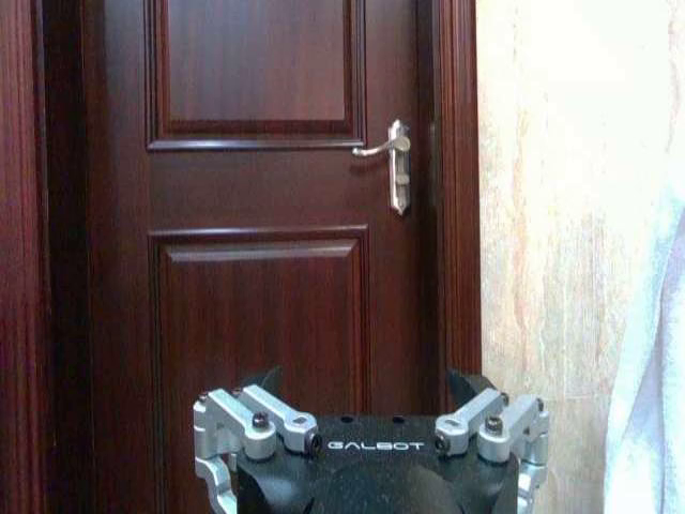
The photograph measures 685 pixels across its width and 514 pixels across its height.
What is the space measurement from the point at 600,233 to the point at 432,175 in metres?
0.340

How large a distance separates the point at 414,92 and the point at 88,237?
2.311 ft

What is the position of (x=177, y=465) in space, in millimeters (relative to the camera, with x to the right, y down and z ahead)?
(-354, 321, 713)

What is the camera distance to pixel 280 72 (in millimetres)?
731

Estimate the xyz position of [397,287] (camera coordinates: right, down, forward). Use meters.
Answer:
(0.106, 0.046, 0.748)

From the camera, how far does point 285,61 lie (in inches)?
28.84

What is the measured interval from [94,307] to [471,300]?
0.738m

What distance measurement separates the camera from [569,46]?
26.79 inches

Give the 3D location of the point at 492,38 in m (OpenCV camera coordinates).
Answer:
(0.278, -0.318, 0.669)

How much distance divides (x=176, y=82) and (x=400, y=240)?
525 mm

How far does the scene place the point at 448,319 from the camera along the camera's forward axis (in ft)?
2.119

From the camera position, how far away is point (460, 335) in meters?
0.641

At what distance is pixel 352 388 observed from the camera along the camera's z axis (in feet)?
2.436

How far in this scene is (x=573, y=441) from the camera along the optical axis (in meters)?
0.670

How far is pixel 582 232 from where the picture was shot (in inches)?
26.67

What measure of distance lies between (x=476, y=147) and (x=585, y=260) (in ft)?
0.910

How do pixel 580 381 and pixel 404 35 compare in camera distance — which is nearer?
pixel 580 381

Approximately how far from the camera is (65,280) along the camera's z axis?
24.65 inches

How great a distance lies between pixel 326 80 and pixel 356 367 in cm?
46.2

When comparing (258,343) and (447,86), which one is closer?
(447,86)
